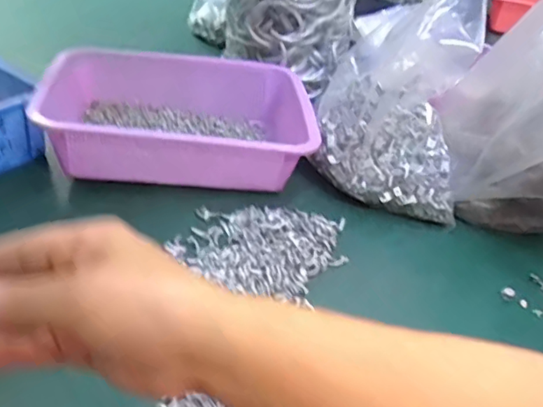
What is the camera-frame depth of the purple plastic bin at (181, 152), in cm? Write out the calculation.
Edges: (25, 110), (320, 132)
True span across the view ≈ 36.0 cm
Span in pixels = sqrt((320 - 25)^2 + (132 - 110)^2) = 296 px
Focal length ≈ 550 px
Distance from the camera = focal length * true span / span in pixels = 550 * 36.0 / 296 = 66.9 cm
